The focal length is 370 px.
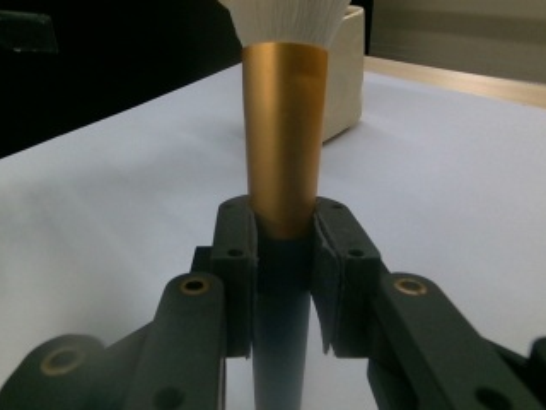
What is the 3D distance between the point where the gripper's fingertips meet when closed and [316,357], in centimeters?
11.6

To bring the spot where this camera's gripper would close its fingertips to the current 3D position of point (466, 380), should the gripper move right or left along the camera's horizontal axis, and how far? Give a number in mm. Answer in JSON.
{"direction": "right", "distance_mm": 24}

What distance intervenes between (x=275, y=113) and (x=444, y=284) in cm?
19.1

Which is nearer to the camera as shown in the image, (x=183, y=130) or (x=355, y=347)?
(x=355, y=347)

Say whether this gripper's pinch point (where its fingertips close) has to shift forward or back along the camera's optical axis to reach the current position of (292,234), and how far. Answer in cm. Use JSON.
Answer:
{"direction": "back", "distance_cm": 2.7}

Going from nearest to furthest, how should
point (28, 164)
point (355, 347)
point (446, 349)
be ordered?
point (446, 349) < point (355, 347) < point (28, 164)

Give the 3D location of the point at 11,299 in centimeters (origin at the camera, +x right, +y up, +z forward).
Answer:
(-19.0, -6.9, 25.5)

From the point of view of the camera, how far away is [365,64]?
22.69 inches

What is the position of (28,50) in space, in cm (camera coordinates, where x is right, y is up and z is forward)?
(-17.7, 11.2, 25.4)

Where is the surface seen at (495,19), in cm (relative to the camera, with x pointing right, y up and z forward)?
(74.9, 62.6, 129.9)

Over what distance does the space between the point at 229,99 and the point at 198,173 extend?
0.174 meters

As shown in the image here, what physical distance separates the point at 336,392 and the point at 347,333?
0.126 metres

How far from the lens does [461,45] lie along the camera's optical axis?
1.415 meters

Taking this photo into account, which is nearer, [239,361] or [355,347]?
[355,347]

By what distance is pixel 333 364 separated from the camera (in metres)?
0.195

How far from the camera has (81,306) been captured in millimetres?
243

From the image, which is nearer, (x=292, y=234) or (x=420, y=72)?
(x=292, y=234)

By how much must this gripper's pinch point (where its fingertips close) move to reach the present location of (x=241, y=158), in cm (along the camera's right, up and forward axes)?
(-3.3, 5.3, 25.6)

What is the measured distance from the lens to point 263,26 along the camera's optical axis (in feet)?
0.242

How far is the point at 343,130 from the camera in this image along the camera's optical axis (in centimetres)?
37.5

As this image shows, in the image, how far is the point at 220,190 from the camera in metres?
0.330

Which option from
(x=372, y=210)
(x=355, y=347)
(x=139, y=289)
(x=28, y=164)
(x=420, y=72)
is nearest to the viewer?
(x=355, y=347)

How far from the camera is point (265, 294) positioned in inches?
3.56

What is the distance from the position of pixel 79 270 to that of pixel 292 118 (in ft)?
0.837

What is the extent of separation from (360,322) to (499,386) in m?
0.030

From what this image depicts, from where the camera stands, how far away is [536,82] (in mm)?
1306

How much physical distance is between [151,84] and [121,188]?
1.806ft
